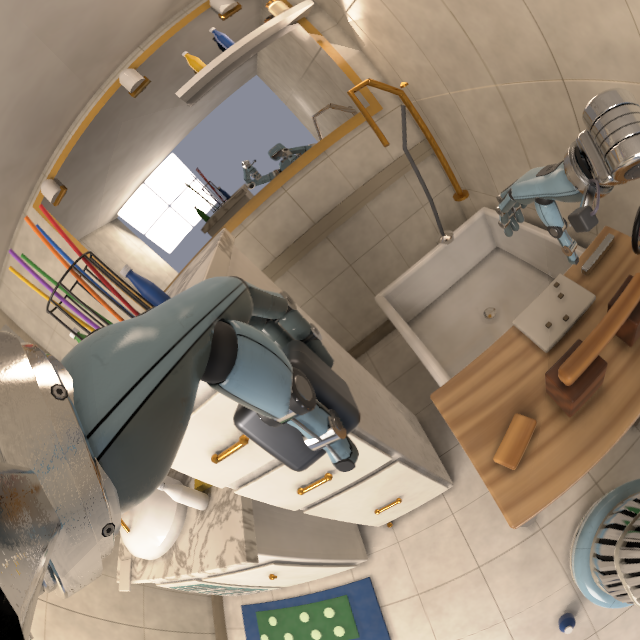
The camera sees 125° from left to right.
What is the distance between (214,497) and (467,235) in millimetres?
1697

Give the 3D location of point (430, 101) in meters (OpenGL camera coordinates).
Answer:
(0.536, 1.060, -1.071)

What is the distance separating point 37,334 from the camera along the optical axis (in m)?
1.46

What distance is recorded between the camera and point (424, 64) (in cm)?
86.2

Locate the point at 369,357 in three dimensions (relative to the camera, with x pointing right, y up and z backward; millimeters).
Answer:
(351, -266, -2044)

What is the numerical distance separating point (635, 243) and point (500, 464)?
0.49 metres

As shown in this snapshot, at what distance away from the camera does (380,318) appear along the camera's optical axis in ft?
6.64

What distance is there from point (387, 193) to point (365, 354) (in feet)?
3.67

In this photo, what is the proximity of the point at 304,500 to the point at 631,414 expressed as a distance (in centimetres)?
88.2

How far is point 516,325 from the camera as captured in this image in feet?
1.83

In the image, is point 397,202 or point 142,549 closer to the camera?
point 142,549

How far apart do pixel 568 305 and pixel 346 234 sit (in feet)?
4.35

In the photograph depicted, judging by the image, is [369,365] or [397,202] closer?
[397,202]

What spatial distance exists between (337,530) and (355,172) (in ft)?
6.04

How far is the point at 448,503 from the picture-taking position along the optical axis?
3.545 feet

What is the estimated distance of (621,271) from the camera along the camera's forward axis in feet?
1.36

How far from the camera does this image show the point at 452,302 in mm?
1490

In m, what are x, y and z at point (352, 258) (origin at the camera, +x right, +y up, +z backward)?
(0.198, 0.374, -1.744)

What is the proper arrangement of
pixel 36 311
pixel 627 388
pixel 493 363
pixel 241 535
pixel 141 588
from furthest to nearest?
pixel 36 311 > pixel 141 588 > pixel 241 535 > pixel 493 363 > pixel 627 388

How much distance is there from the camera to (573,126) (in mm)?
510

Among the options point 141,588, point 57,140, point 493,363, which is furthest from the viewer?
point 141,588

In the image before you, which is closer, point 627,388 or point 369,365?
point 627,388

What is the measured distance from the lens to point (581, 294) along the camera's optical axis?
467mm
